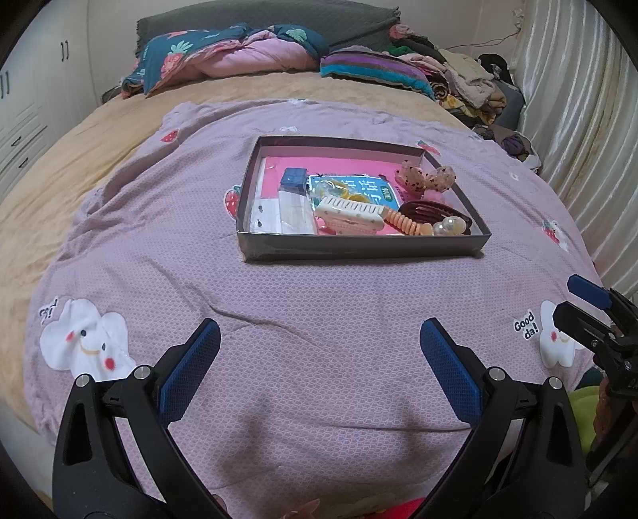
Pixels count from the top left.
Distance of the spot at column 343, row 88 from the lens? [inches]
It's 32.3in away.

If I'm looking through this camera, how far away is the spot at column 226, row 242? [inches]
Somewhere near 10.2in.

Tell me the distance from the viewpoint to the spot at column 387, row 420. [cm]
About 15.5cm from the camera.

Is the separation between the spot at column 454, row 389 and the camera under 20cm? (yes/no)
yes

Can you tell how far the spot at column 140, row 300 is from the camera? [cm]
The camera is 19.7cm from the spot at column 140, row 300.

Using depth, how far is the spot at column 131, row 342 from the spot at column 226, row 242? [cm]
Roughly 15.1cm in a straight line.

